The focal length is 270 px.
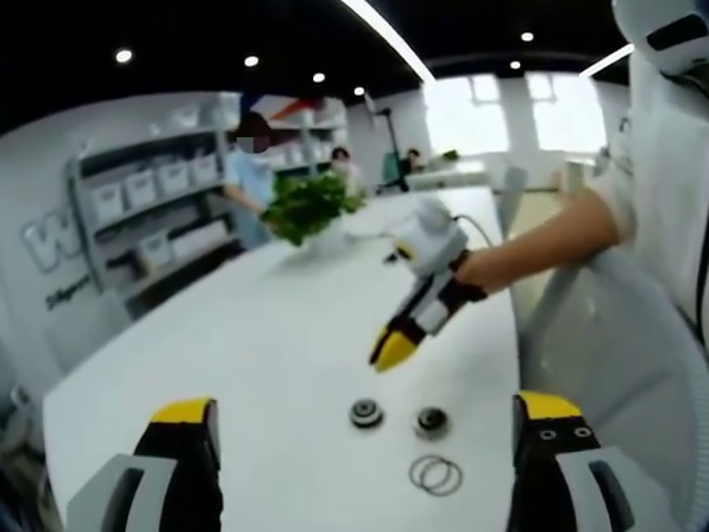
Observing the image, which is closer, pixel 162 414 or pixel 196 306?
pixel 162 414

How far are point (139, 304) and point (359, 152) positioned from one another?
483.6 cm

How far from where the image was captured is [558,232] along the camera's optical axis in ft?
0.88

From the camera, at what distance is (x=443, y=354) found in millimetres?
403

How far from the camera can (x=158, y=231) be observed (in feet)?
7.27

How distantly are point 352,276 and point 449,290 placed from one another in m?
0.50

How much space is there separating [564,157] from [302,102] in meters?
4.76

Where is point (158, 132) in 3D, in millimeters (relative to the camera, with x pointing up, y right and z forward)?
(1126, -1648, 1679)

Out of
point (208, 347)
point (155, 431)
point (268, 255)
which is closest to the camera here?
point (155, 431)

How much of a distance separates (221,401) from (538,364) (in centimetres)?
50.3

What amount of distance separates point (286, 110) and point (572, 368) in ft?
14.36

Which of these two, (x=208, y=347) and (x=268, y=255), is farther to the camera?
(x=268, y=255)

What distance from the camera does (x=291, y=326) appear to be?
586 mm

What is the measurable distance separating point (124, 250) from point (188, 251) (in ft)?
2.21

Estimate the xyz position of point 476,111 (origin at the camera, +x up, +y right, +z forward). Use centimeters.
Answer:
(289.6, 225.8, 420.6)

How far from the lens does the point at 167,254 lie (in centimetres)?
199.4

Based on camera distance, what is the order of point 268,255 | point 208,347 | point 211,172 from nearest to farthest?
point 208,347
point 268,255
point 211,172

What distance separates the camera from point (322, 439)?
300mm

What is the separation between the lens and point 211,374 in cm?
46.3

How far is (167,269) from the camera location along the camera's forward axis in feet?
6.13

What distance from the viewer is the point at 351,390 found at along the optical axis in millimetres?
375

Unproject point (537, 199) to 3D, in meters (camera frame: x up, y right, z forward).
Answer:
(1.167, 3.160, 3.921)
